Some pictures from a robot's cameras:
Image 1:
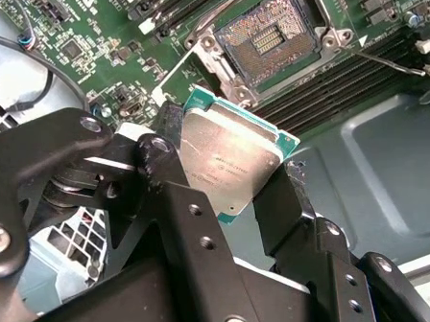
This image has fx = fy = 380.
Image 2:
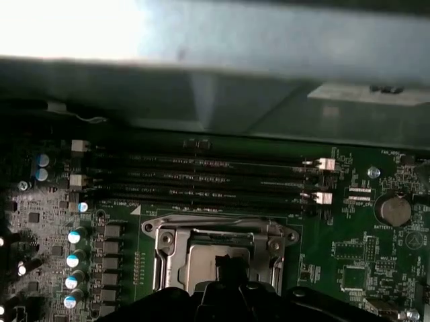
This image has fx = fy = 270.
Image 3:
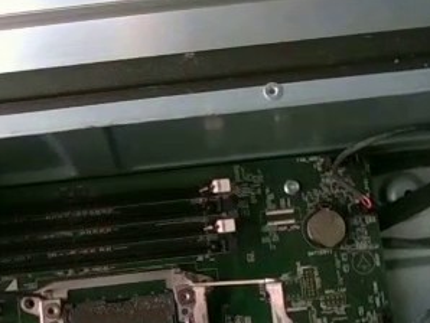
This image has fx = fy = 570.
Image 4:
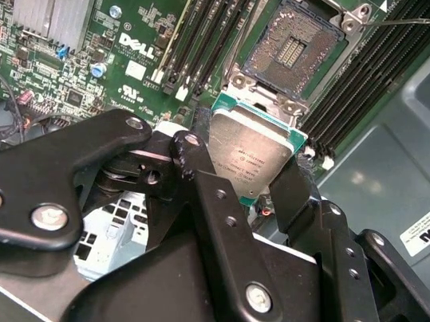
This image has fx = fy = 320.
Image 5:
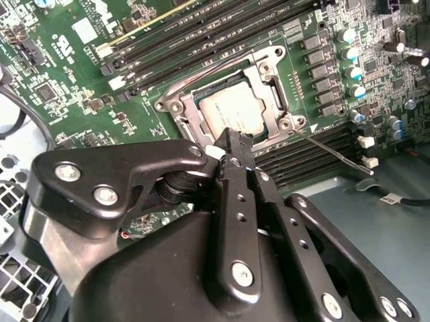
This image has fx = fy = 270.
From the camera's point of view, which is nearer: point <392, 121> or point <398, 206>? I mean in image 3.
The nearer to the camera, of point <392, 121> and point <398, 206>, is point <392, 121>.
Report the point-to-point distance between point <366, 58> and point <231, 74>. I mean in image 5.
Measured point to point, point <366, 58> and point <231, 74> are 98 mm apart.
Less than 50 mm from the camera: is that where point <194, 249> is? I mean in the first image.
no
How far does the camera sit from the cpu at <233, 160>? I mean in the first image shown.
In camera coordinates, the cpu at <233, 160> has a depth of 148 mm.
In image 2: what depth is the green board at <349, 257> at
The green board at <349, 257> sits 178 mm from the camera.
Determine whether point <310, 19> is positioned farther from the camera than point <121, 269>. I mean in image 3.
yes
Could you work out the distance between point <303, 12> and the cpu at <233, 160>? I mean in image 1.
The vector from point <303, 12> to the cpu at <233, 160> has a length of 159 mm.
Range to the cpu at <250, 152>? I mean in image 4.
The distance from the camera to the cpu at <250, 152> is 148 mm.
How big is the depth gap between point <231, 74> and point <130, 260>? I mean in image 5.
The depth gap between point <130, 260> and the farther point <231, 74> is 125 mm.
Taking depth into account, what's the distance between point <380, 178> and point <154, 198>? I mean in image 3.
Going straight from point <380, 178> to point <154, 198> covers 130 mm.
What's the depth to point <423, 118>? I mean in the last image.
From where the picture was taken, point <423, 118> is about 209 mm away.
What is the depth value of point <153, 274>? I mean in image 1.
The distance between the lens and point <153, 274> is 73 mm.
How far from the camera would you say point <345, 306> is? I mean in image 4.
The depth of point <345, 306> is 73 mm.
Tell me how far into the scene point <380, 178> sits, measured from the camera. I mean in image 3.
The depth of point <380, 178> is 340 mm.
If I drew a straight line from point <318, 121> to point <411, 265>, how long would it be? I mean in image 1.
Measured point to point, point <318, 121> and point <411, 265> are 147 mm apart.
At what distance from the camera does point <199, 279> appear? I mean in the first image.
As far as I can tell, point <199, 279> is 69 mm from the camera.
